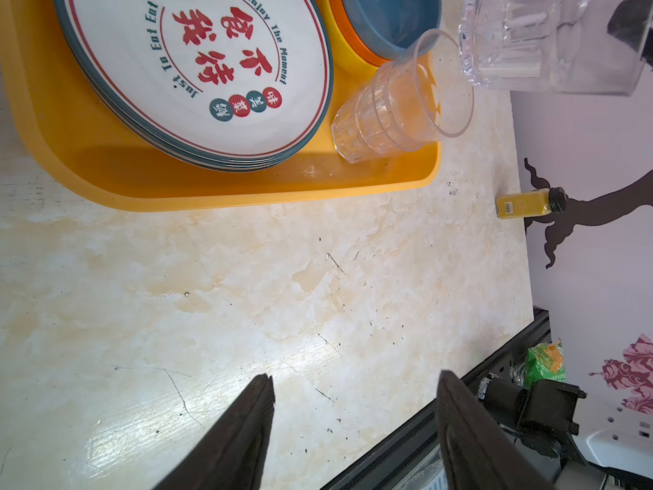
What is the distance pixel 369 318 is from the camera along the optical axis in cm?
35.4

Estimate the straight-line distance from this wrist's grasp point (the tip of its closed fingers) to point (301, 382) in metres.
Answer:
0.231

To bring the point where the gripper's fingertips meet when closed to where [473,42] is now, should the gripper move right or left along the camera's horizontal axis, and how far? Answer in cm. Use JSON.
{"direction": "right", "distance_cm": 8.3}

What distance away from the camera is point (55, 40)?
197 mm

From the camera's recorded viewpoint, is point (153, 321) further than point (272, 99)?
No

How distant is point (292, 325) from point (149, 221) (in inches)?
6.28

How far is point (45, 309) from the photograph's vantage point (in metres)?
0.210

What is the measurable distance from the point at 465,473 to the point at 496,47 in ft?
0.649

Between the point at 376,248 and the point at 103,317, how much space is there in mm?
276

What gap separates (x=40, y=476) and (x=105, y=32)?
28.4 cm

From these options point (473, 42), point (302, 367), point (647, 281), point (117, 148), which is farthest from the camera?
point (647, 281)

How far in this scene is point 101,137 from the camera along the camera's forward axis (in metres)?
0.222

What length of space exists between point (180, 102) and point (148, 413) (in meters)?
0.233

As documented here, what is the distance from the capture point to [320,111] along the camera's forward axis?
26.6 centimetres

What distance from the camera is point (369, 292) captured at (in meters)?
0.354

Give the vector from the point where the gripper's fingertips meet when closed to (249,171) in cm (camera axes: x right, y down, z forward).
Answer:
(-7.6, -10.9, 15.6)

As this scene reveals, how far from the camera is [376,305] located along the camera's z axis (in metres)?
0.360

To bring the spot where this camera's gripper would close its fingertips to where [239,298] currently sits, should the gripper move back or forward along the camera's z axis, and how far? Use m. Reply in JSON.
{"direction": "forward", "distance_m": 0.179}

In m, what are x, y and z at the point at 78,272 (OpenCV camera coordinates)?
(-0.179, 0.018, 0.218)

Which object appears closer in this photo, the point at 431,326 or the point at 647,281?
the point at 431,326

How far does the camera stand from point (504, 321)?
0.529 m

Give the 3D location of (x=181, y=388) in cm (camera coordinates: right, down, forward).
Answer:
(-12.1, 11.3, 25.0)

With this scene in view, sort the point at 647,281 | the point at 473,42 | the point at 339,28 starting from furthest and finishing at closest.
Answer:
the point at 647,281, the point at 339,28, the point at 473,42

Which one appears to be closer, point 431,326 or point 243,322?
point 243,322

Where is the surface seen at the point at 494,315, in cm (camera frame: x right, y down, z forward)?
(33.0, 12.7, 51.1)

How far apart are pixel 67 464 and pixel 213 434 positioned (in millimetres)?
233

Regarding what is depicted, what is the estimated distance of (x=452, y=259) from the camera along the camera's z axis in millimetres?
445
